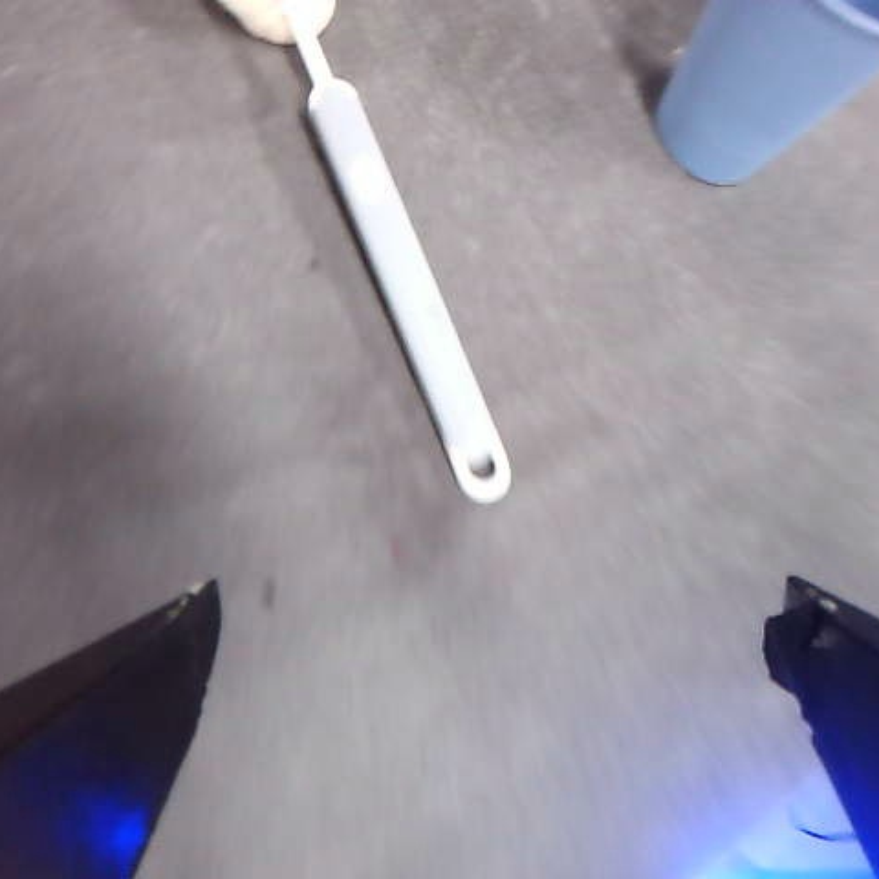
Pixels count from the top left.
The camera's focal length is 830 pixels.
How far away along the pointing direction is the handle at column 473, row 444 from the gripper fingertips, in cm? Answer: 15.7 cm.
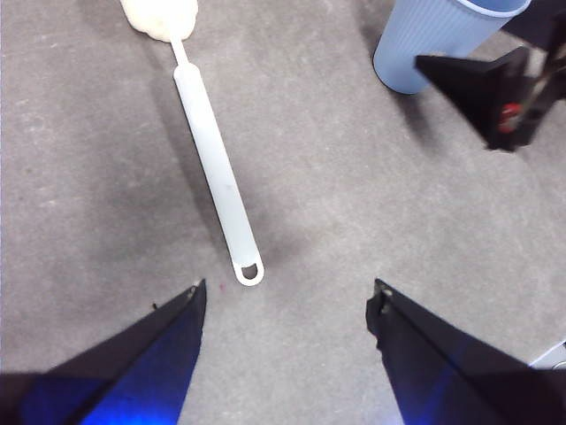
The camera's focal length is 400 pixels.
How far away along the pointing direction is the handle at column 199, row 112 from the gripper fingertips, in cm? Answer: 18.2 cm.
